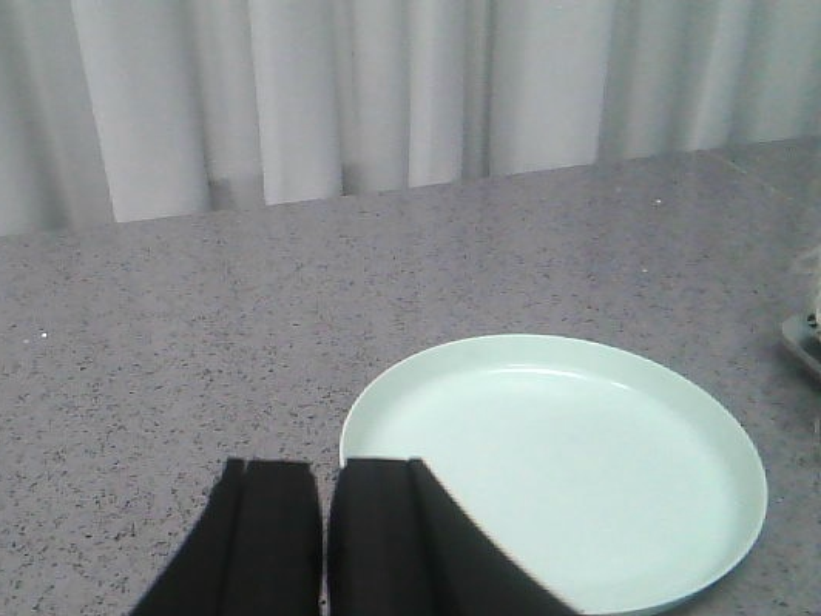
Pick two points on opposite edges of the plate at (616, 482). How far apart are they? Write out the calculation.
Physical span ≈ 18.2 cm
Edges: (412, 357), (738, 561)
Span in the image = √((738 − 412)² + (561 − 357)²) = 385 px
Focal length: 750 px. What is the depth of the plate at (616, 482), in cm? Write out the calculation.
Distance from the camera = focal length × physical span ÷ span in the image = 750 × 18.2 ÷ 385 = 35.5 cm
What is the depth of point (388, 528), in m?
0.096
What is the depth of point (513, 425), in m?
0.386
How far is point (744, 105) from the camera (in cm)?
70.7
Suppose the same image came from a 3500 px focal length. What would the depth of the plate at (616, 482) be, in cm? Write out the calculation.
Distance from the camera = focal length × physical span ÷ span in the image = 3500 × 18.2 ÷ 385 = 165.5 cm
